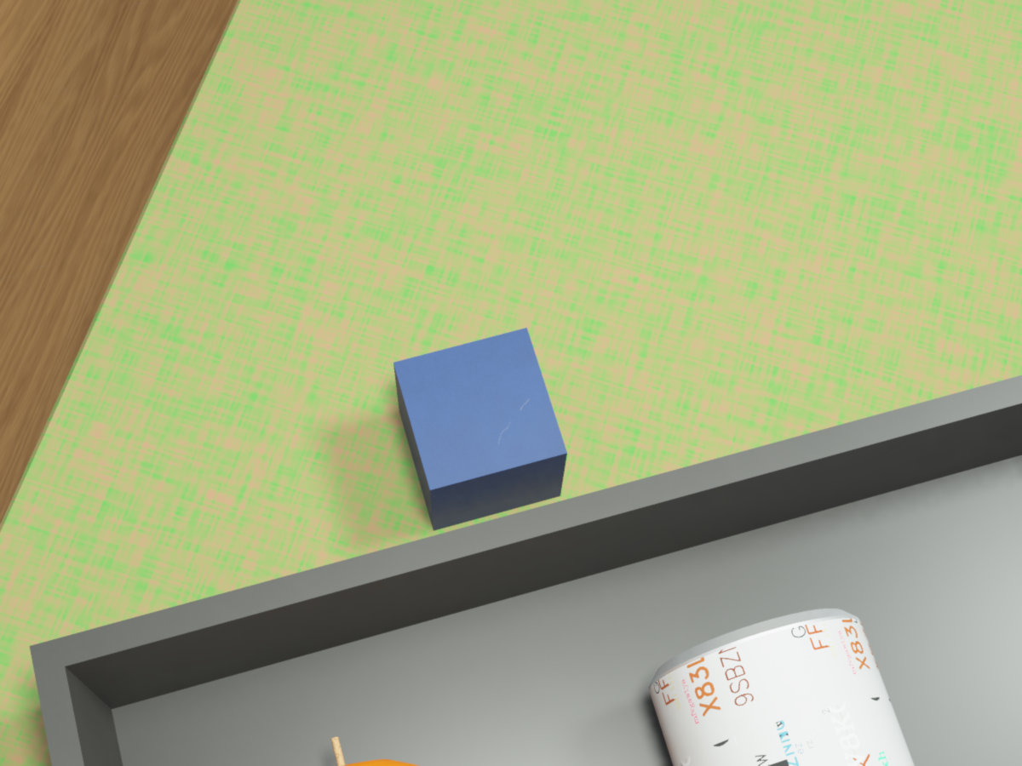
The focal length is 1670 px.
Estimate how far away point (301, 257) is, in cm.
65.6
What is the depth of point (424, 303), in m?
0.650
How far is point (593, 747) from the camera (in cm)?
58.5
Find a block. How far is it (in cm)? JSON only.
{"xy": [480, 428], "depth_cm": 57.9}
